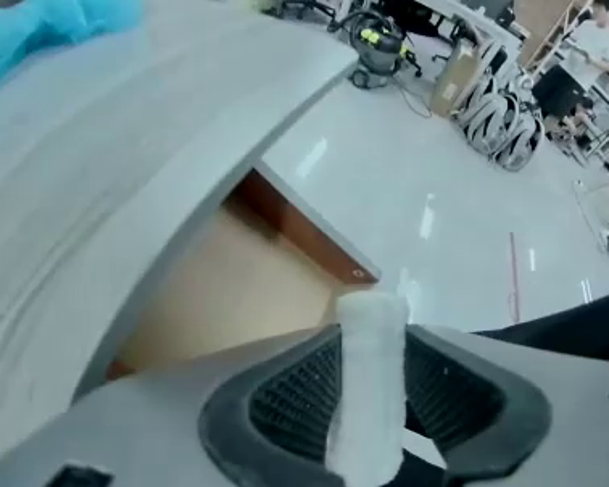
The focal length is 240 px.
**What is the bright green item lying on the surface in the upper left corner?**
The item in the upper left corner is bright blue, not green, and its exact identity is unclear.

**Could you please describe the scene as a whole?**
A dark-padded gripper holds a pale, roughly cylindrical object near an open drawer beneath a light-coloured surface. A bright blue item rests on that surface at the upper left. Beyond it, a shiny pale floor extends towards a cluttered area containing equipment, a cardboard-coloured box and a partly visible person.

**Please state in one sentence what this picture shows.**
The picture shows a close view from a gripper holding a white object in front of an open drawer, with a glossy floor and assorted equipment in the background.

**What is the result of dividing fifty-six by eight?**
The result is seven.

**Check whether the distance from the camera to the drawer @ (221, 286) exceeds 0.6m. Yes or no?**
No

